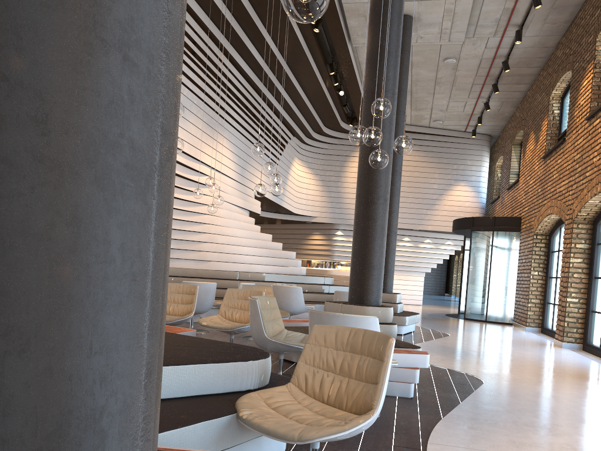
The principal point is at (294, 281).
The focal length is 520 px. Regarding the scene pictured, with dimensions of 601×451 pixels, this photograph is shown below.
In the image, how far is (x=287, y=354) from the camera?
19.2 feet

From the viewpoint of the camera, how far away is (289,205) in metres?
16.4

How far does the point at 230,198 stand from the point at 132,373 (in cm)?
1071

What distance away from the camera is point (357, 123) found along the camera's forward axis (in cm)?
1695

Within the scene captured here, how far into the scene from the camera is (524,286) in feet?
40.3

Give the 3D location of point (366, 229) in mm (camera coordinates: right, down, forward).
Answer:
(784, -567, 5628)

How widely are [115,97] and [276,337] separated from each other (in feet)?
15.1

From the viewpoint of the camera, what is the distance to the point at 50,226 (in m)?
0.44

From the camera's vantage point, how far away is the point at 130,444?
1.75 feet

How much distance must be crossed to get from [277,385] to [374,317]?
983 mm

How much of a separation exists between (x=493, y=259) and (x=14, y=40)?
1412 cm

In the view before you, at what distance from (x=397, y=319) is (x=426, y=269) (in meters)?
10.9

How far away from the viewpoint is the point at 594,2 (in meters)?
8.73

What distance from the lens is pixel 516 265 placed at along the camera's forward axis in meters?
13.2

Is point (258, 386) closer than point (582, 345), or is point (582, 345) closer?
point (258, 386)

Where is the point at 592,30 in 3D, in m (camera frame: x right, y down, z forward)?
(5.02, -4.23, 8.72)

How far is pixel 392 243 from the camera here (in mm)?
9943

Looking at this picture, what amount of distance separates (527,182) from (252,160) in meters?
6.80

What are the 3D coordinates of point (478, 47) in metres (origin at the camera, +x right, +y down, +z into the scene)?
(4.01, -5.10, 11.30)

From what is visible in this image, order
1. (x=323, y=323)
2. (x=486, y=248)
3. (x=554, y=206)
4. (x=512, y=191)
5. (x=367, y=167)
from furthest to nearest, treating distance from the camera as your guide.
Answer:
1. (x=512, y=191)
2. (x=486, y=248)
3. (x=554, y=206)
4. (x=367, y=167)
5. (x=323, y=323)

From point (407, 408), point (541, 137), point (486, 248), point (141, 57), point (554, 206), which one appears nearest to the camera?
point (141, 57)

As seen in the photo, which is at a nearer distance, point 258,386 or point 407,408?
point 258,386

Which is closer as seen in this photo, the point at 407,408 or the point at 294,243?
the point at 407,408
